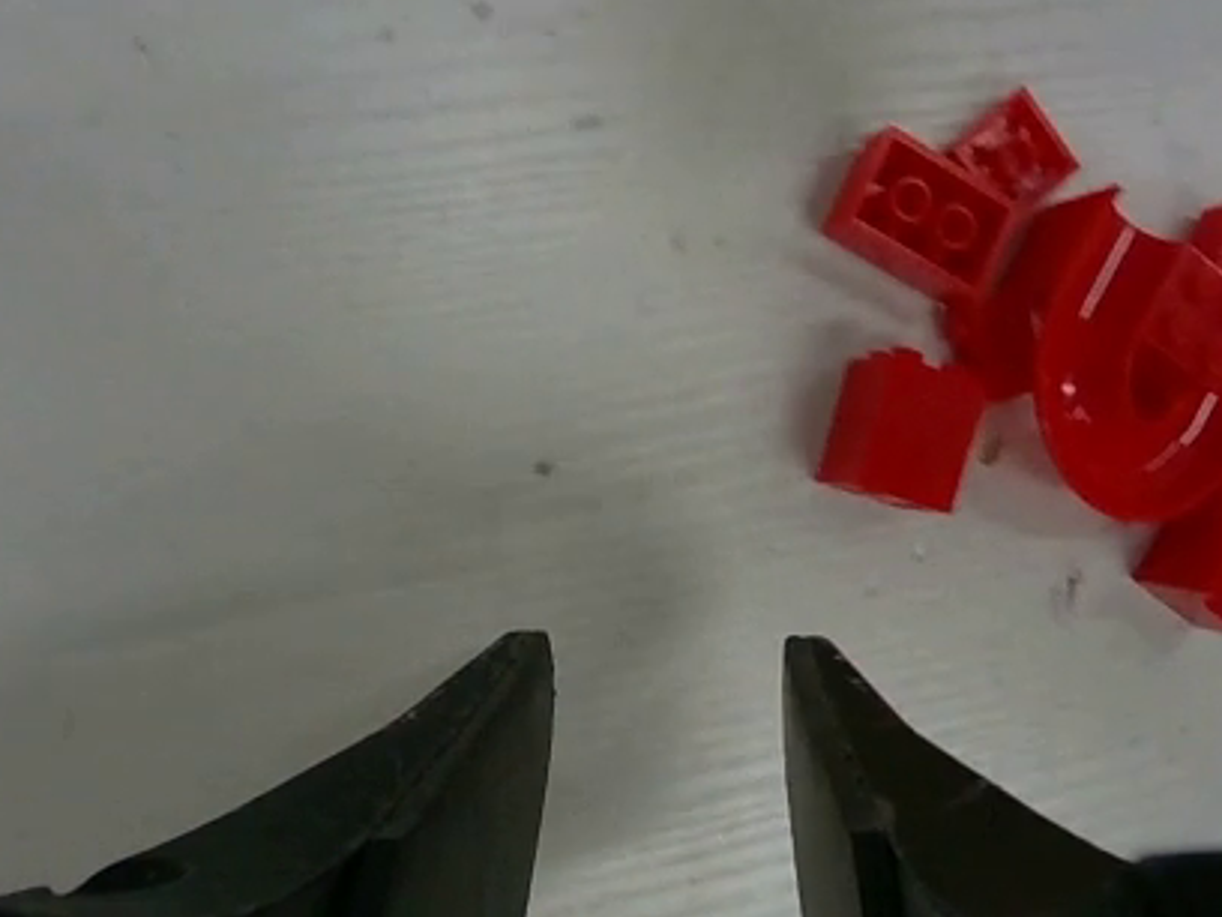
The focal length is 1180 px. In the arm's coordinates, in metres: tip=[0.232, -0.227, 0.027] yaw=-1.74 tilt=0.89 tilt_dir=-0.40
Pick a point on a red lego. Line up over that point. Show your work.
Red lego: at (906, 427)
Where the gripper would land: (645, 638)
Gap right in the image ~ 0.034 m
Gap up in the image ~ 0.030 m
Image right, in the arm's axes = (cos(yaw), sin(yaw)) = (cos(-1.74), sin(-1.74)) = (-0.168, -0.986)
Image up, in the arm's axes = (-sin(yaw), cos(yaw)) = (0.986, -0.168)
Move = gap right * image right + gap up * image up = 0.034 * (-0.168, -0.986) + 0.030 * (0.986, -0.168) = (0.024, -0.039) m
New position = tip + move = (0.232, -0.227) + (0.024, -0.039) = (0.256, -0.266) m
Length of the move = sqrt(0.024**2 + (-0.039)**2) = 0.046 m
Lined up before moving (within 0.02 m)? 0.046 >= 0.02, so no
